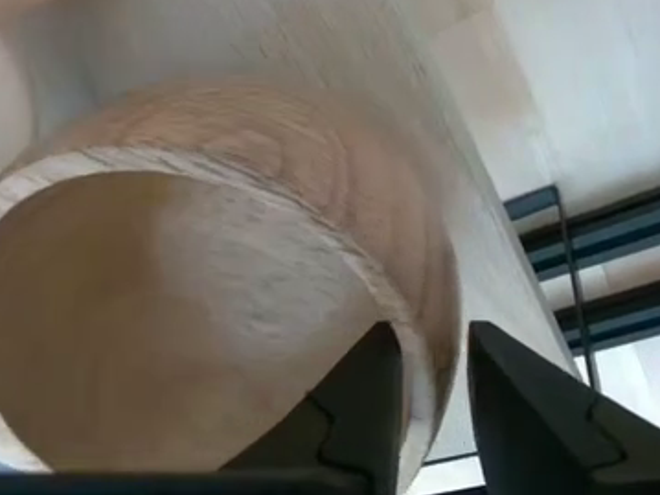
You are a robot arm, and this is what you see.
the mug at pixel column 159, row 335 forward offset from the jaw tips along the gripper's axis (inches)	1.3
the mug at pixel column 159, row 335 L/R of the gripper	left
